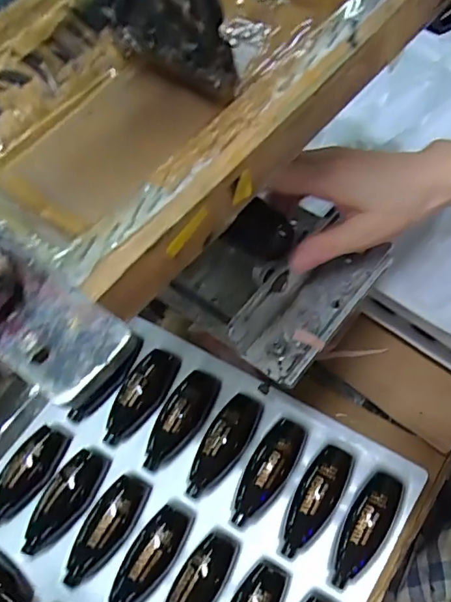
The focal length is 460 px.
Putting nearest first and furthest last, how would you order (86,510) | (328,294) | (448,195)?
(448,195)
(328,294)
(86,510)

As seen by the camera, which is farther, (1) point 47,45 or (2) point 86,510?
(2) point 86,510

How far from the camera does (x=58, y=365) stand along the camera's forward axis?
159 millimetres

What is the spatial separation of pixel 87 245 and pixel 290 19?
0.18 metres

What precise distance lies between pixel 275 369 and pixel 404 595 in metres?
0.37

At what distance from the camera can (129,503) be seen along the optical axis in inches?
16.23

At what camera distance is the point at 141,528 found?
41.6 cm

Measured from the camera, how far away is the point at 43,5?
28.4cm

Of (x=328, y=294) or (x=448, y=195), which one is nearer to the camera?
(x=448, y=195)

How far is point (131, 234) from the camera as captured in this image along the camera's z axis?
0.19m

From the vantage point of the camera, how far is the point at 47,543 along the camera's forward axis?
43.4 cm

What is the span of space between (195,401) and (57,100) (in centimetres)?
27.7

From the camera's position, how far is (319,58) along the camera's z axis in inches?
8.54

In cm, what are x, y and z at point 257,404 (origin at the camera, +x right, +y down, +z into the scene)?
(3.3, 10.3, 43.7)

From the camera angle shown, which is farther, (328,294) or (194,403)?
(194,403)

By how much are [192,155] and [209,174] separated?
0.01 metres

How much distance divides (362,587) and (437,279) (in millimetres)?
277

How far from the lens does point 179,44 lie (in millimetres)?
240

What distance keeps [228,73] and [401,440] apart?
1.099 feet

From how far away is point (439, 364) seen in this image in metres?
0.42

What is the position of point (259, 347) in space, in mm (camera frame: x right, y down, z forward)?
(27, 37, 335)

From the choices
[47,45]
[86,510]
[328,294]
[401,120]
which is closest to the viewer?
[47,45]

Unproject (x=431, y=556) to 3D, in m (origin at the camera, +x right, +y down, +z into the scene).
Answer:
(0.223, 0.279, 0.429)
